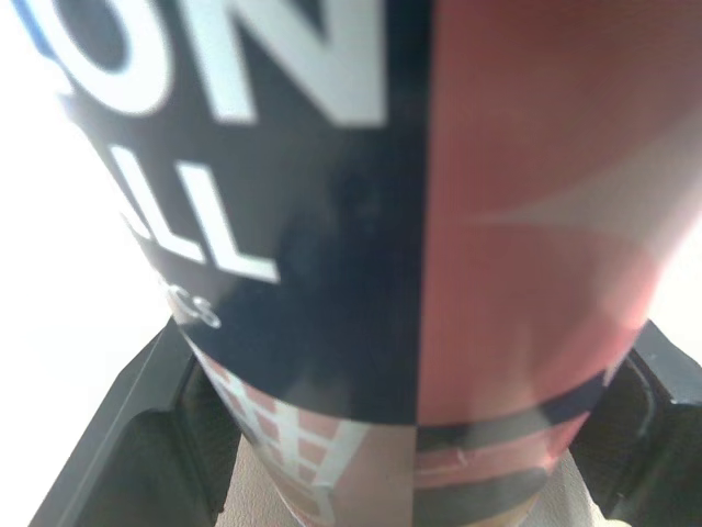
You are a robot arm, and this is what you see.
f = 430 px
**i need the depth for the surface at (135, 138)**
4 centimetres.

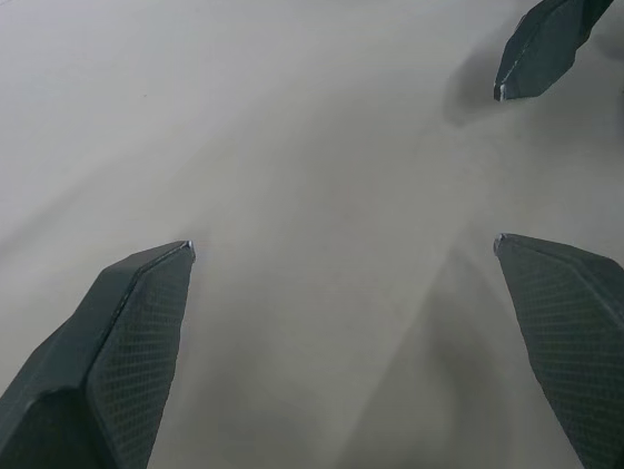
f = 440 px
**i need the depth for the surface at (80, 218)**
13 centimetres.

